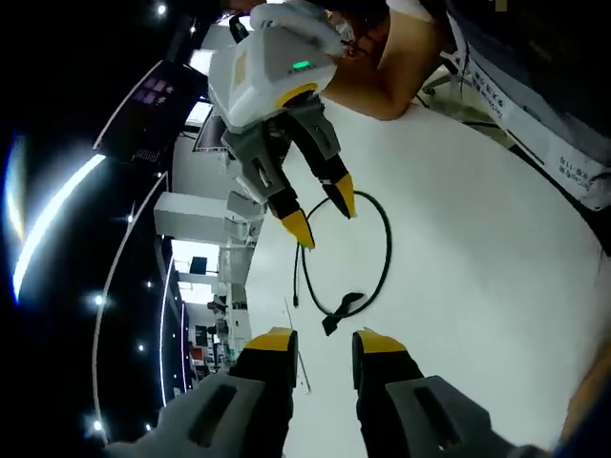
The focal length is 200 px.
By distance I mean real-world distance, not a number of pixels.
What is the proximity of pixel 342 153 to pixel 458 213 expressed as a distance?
9.45 inches

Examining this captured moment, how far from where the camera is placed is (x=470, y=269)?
169 millimetres

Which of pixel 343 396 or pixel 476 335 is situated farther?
pixel 343 396

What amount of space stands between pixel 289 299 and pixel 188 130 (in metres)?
4.589

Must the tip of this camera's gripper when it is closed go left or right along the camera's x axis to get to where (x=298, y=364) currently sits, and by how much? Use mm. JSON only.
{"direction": "left", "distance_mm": 54}

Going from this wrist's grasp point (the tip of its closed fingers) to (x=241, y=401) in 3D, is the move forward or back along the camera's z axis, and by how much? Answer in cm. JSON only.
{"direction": "back", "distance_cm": 8.0}

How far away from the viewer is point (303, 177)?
18.75 inches

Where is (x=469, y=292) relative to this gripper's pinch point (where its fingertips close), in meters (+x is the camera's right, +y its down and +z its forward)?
(0.165, 0.011, 0.043)

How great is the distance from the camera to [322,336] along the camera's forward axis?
15.37 inches

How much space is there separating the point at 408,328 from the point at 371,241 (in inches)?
5.39

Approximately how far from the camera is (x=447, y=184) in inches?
7.63

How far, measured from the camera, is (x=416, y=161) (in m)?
0.227

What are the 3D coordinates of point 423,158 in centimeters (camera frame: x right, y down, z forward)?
(13.3, -9.7, 21.9)

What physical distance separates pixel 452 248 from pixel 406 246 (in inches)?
2.59

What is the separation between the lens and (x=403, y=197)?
24.7cm

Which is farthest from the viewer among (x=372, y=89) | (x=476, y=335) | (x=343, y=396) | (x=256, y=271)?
(x=256, y=271)

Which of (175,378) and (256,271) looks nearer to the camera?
(256,271)

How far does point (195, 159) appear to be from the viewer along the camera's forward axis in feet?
11.185

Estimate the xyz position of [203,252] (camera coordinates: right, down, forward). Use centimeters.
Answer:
(-231.9, 33.9, 360.9)

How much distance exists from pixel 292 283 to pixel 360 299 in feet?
0.783

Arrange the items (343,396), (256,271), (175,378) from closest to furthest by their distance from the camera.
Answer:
1. (343,396)
2. (256,271)
3. (175,378)

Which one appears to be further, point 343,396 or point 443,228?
point 343,396

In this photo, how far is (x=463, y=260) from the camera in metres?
0.177

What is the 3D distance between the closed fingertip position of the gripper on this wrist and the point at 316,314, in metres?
0.309

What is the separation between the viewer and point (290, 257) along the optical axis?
0.518 meters

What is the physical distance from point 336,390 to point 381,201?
15.31 inches

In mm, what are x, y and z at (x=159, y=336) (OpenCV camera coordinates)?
(-4057, 2575, 3476)
